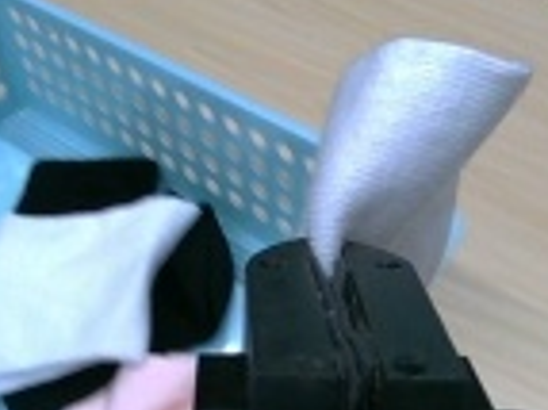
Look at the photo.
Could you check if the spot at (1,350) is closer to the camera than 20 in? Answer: yes
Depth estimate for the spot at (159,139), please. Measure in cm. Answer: 41.6
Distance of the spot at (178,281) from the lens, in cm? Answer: 37.1
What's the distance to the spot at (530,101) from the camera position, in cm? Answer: 47.9
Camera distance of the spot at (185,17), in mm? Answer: 545
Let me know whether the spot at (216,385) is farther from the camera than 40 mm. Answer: yes
